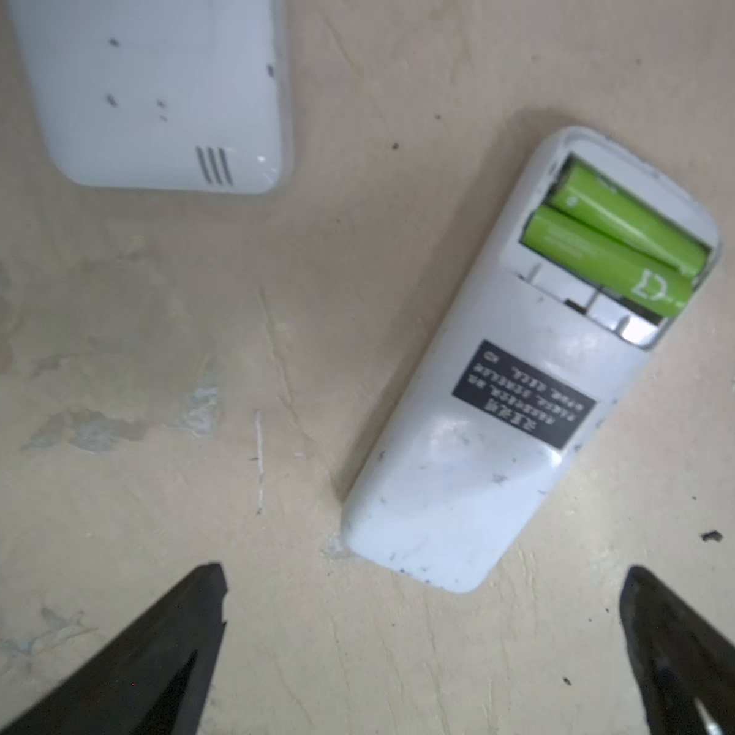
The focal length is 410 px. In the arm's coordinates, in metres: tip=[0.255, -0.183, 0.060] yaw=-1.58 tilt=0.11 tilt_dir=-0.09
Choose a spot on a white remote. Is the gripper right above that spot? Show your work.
White remote: pixel (490, 432)
Going straight down, the gripper lands at: (414, 489)
Gap right in the picture ≈ 0.023 m
Gap up in the picture ≈ 0.019 m
Picture right, in the arm's axes = (cos(yaw), sin(yaw)) = (cos(-1.58), sin(-1.58)) = (-0.009, -1.000)
Picture up, in the arm's axes = (-sin(yaw), cos(yaw)) = (1.000, -0.009)
Move = gap right * picture right + gap up * picture up = 0.023 * (-0.009, -1.000) + 0.019 * (1.000, -0.009) = (0.019, -0.023) m
New position = tip + move = (0.255, -0.183) + (0.019, -0.023) = (0.274, -0.206) m
Length of the move = sqrt(0.019^2 + (-0.023)^2) = 0.030 m
Lined up (within 0.02 m)? 0.030 >= 0.02, so no
